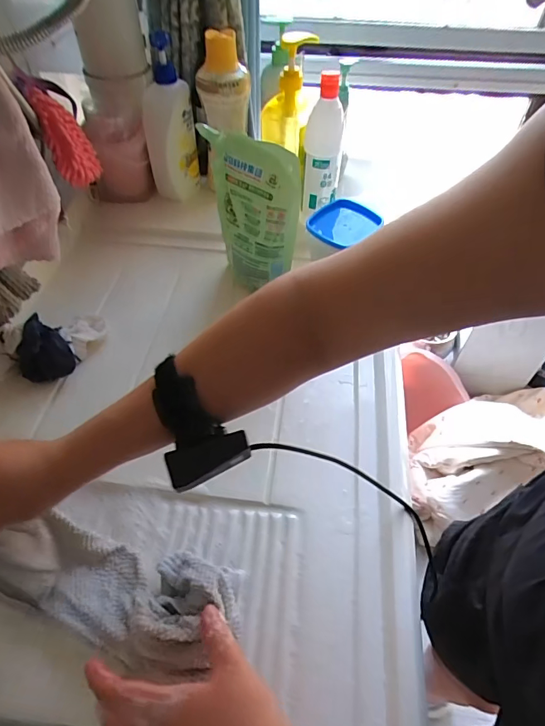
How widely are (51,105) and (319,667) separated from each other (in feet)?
2.378

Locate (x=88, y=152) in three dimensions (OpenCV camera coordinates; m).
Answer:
(-0.270, -0.309, 0.634)

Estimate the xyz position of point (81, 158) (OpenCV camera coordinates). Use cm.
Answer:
(-27.5, -29.5, 62.2)

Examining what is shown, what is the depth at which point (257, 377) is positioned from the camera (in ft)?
1.146

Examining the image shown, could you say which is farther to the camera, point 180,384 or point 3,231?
point 3,231

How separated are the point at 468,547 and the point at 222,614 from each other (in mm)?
344

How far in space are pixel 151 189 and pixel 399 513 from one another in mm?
673

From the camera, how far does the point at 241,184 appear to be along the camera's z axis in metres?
0.559

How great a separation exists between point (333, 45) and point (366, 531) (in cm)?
87.0

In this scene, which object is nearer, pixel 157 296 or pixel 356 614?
pixel 356 614

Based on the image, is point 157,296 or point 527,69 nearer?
point 157,296

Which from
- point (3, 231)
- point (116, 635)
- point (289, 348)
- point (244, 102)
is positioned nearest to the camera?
point (289, 348)

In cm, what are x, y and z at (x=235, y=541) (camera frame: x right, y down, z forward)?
(-3.9, 19.0, 45.8)

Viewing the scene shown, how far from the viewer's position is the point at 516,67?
845 mm

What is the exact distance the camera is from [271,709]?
29.3 cm

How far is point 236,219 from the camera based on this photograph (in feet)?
1.964

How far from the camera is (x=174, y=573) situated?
1.335 feet

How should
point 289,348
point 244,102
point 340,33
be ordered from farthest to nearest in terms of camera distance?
1. point 340,33
2. point 244,102
3. point 289,348

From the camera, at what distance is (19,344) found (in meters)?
0.534

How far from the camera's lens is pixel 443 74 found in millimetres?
855

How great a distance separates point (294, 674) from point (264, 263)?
484 millimetres

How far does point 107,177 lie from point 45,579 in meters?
0.619

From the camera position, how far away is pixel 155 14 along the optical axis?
0.676 metres
